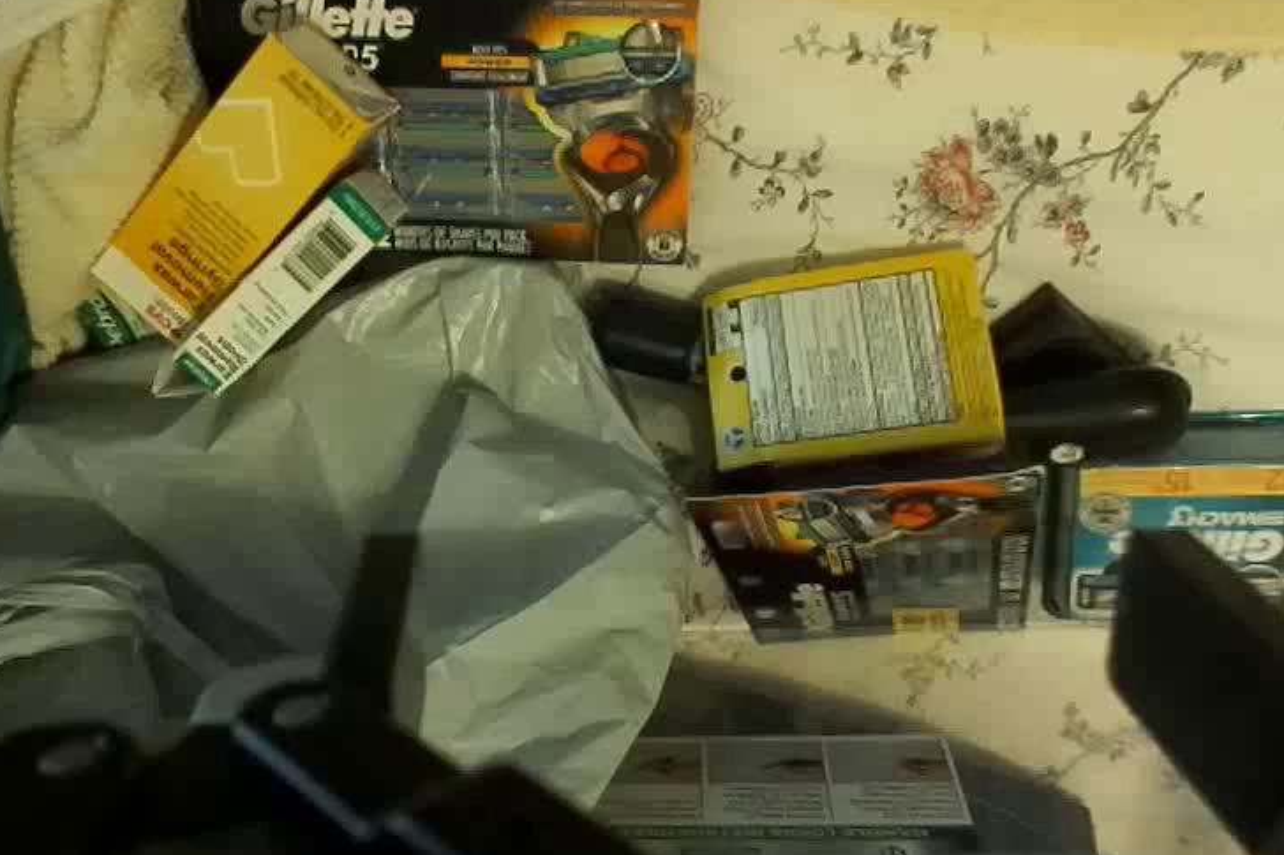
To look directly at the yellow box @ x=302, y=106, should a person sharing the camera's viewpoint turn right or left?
left
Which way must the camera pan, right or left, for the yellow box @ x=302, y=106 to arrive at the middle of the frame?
left
